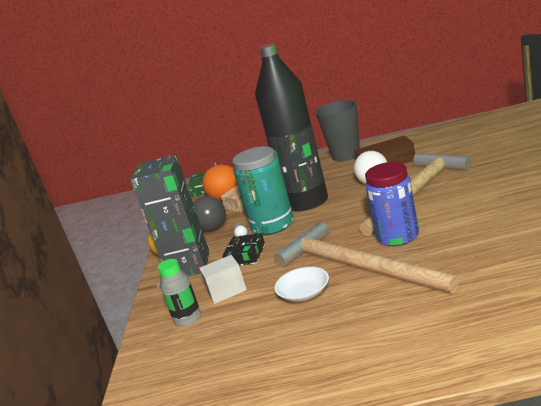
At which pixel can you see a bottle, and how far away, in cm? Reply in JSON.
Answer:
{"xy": [290, 131], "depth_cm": 111.3}

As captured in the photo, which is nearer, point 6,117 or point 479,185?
point 479,185

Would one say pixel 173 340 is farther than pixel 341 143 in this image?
No

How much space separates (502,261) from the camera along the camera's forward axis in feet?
2.858

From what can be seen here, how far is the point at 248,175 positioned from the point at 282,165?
0.099m

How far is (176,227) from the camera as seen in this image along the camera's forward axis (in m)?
1.026

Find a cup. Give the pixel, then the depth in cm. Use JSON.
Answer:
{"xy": [340, 128], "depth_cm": 131.0}

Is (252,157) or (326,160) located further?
(326,160)

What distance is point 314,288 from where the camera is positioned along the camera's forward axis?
0.925 m

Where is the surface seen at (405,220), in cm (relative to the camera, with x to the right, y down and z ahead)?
(21.0, 2.7, 95.6)

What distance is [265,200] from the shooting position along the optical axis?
3.582 feet

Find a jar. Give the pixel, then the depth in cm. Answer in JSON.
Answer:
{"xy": [263, 190], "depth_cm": 108.4}

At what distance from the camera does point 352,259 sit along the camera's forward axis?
944 millimetres

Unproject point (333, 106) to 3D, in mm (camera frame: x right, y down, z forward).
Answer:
(141, -214, 1374)

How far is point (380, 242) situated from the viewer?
3.247ft

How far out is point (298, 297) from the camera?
3.003 ft

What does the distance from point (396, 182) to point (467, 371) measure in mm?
325

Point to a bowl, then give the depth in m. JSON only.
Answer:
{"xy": [302, 283], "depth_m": 0.946}

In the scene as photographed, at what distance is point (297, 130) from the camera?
111.6 cm

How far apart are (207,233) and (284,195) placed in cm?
18.5

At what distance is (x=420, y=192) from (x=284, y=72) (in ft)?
1.085
